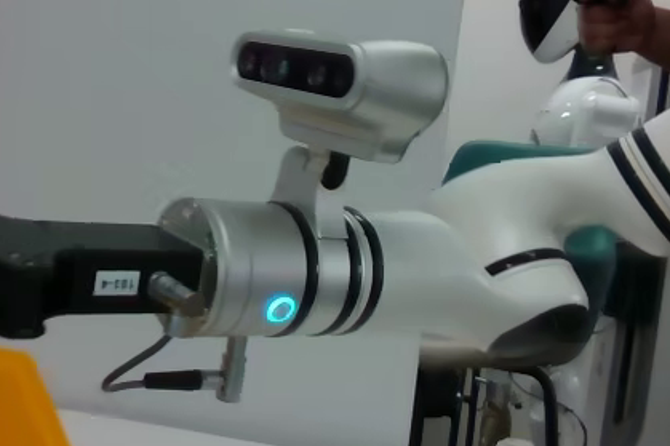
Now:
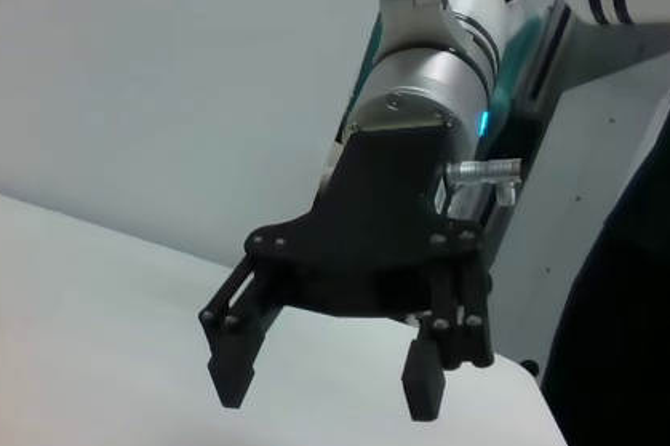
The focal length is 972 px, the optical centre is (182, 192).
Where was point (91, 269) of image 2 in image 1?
out of view
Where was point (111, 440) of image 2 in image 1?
out of view
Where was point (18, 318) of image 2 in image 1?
out of view
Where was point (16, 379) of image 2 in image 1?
out of view
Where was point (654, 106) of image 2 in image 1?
out of view
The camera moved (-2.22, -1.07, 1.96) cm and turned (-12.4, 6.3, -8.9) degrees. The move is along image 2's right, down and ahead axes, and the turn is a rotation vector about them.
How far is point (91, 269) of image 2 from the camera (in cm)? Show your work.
In image 1: out of view, so can't triangulate
Depth by eye ≈ 72.0 cm
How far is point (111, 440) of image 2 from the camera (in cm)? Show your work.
In image 1: out of view, so can't triangulate
Depth by eye ≈ 49.3 cm
